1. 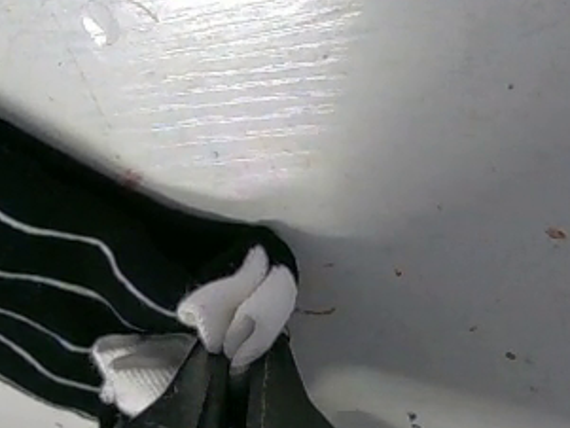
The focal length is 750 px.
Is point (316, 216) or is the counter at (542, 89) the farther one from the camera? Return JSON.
{"estimate": "point (316, 216)"}
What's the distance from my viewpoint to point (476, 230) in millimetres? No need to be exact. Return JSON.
{"estimate_mm": 118}
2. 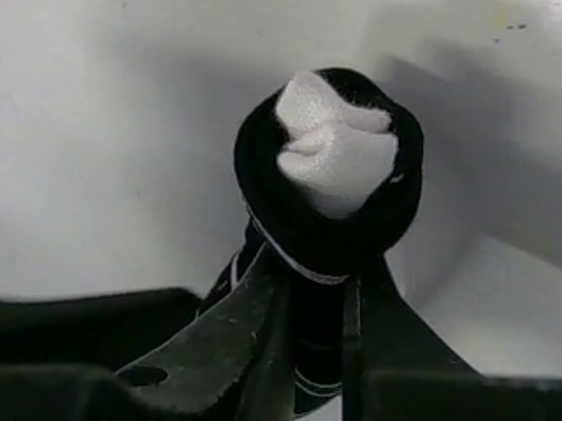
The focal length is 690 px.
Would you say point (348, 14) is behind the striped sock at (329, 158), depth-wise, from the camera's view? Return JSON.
{"estimate": true}
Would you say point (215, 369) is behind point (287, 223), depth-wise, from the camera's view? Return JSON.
{"estimate": false}
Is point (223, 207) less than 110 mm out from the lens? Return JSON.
{"estimate": false}
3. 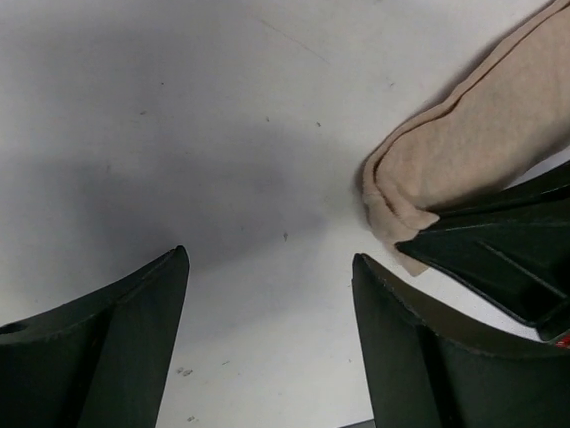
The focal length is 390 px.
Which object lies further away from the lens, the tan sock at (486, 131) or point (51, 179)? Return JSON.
{"estimate": "tan sock at (486, 131)"}
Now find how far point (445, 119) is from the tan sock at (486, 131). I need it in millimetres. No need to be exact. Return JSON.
{"estimate_mm": 32}
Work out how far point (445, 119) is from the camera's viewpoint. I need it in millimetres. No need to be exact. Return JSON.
{"estimate_mm": 184}
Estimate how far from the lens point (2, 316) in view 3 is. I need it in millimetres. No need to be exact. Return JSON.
{"estimate_mm": 134}
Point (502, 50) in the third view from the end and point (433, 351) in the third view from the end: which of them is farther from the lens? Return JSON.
{"estimate": "point (433, 351) in the third view from the end"}
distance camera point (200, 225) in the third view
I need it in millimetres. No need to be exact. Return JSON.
{"estimate_mm": 153}
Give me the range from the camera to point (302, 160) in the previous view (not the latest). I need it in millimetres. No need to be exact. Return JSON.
{"estimate_mm": 120}
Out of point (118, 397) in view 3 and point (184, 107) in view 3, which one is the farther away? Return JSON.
{"estimate": "point (184, 107) in view 3"}
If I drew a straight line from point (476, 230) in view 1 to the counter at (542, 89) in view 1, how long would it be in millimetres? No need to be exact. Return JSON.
{"estimate_mm": 27}
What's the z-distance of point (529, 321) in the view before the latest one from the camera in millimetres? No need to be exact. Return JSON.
{"estimate_mm": 156}
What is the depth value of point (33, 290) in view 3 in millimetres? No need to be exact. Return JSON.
{"estimate_mm": 134}
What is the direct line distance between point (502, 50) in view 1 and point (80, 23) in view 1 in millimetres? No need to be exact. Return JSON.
{"estimate_mm": 63}
